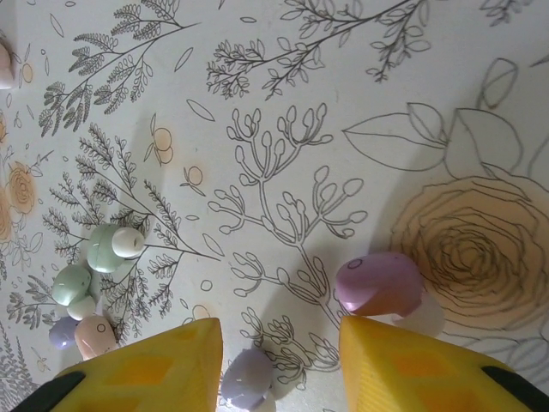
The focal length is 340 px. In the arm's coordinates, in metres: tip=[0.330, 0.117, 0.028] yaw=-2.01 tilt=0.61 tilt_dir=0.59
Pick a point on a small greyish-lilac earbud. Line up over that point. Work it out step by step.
Small greyish-lilac earbud: pixel (249, 378)
Spot straight below the gripper: (306, 310)
Offset right in the image ≈ -0.016 m
Offset up in the image ≈ -0.023 m
Image right, in the arm's axes = (cos(yaw), sin(yaw)) = (cos(-2.01), sin(-2.01)) = (-0.425, -0.905)
Image up, in the arm's axes = (-sin(yaw), cos(yaw)) = (0.905, -0.425)
Move = offset right * image right + offset up * image up = -0.016 * (-0.425, -0.905) + (-0.023) * (0.905, -0.425) = (-0.014, 0.024) m
New position = tip + move = (0.330, 0.117) + (-0.014, 0.024) = (0.316, 0.141) m
Distance to move = sqrt((-0.014)^2 + 0.024^2) = 0.028 m
Lined up before moving (within 0.02 m)? 0.028 >= 0.02, so no
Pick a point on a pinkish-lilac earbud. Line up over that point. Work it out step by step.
Pinkish-lilac earbud: pixel (377, 283)
Spot straight below the gripper: (306, 310)
Offset right in the image ≈ 0.025 m
Offset up in the image ≈ 0.016 m
Image right, in the arm's axes = (cos(yaw), sin(yaw)) = (cos(-2.01), sin(-2.01)) = (-0.425, -0.905)
Image up, in the arm's axes = (-sin(yaw), cos(yaw)) = (0.905, -0.425)
Move = offset right * image right + offset up * image up = 0.025 * (-0.425, -0.905) + 0.016 * (0.905, -0.425) = (0.004, -0.029) m
New position = tip + move = (0.330, 0.117) + (0.004, -0.029) = (0.334, 0.088) m
Distance to move = sqrt(0.004^2 + (-0.029)^2) = 0.029 m
Lined up before moving (within 0.02 m)? 0.029 >= 0.02, so no
